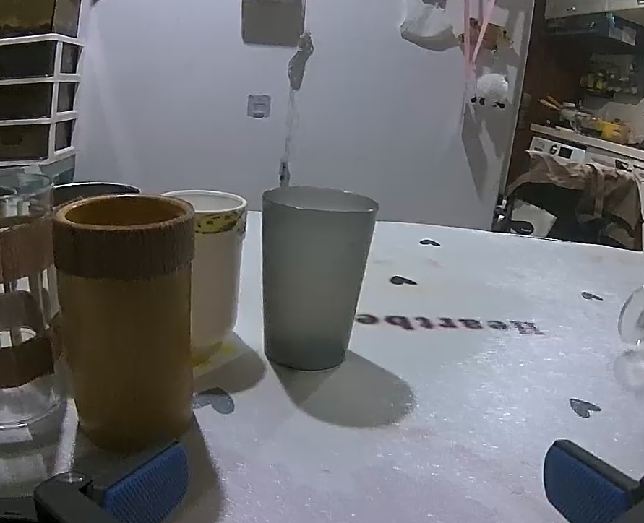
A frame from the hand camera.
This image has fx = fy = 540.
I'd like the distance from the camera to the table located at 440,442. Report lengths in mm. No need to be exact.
295mm
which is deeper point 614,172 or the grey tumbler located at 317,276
Point 614,172
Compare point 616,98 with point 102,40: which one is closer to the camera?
Point 102,40
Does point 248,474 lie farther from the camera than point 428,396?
No
